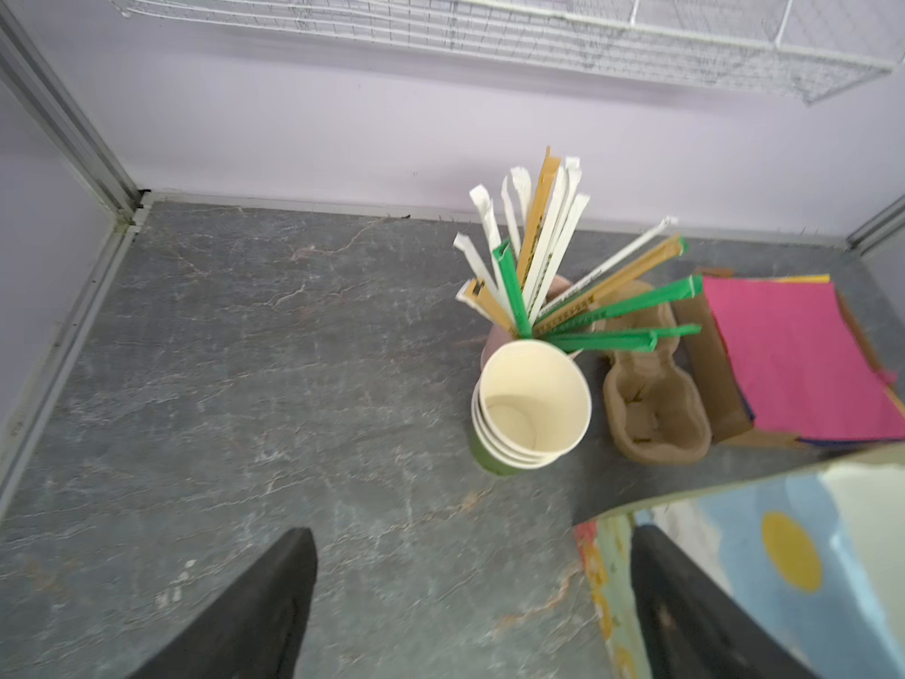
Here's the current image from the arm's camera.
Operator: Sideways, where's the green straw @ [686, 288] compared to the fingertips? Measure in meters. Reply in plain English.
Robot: Taken left-right from the claw, the green straw @ [686, 288] is located 0.173 meters to the right.
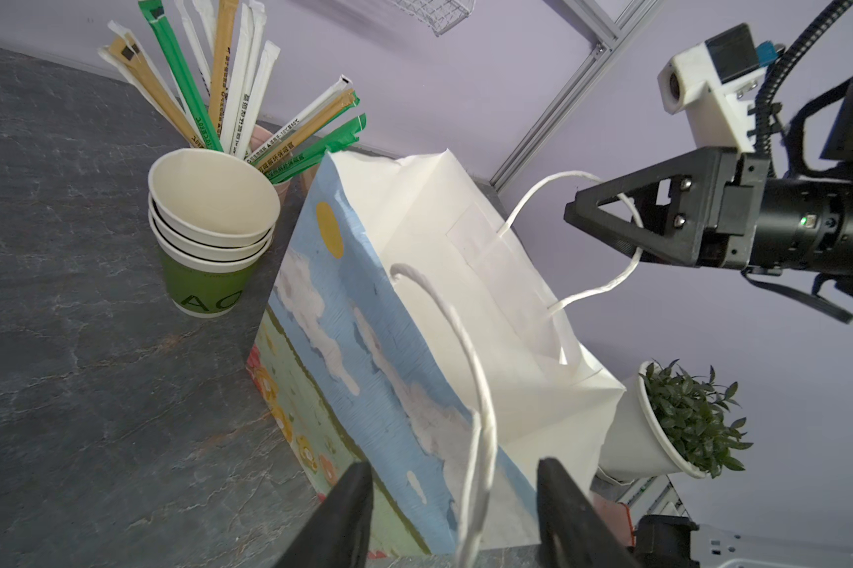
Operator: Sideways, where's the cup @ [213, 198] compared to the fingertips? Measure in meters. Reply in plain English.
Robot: Taken left-right from the claw, the cup @ [213, 198] is located 0.213 meters to the left.
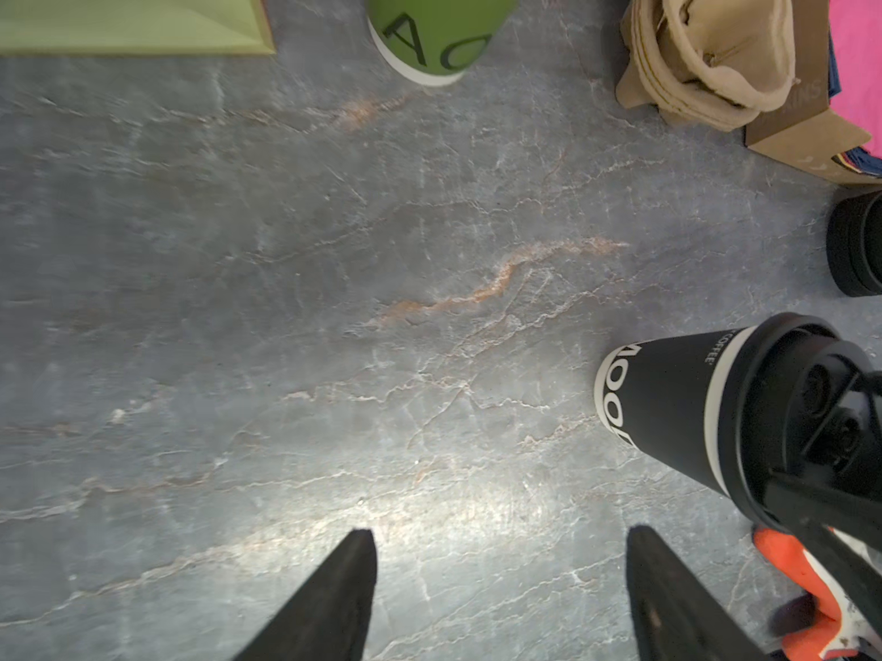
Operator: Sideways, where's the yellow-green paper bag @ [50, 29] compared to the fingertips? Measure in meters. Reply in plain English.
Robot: Taken left-right from the claw, the yellow-green paper bag @ [50, 29] is located 0.168 meters to the left.
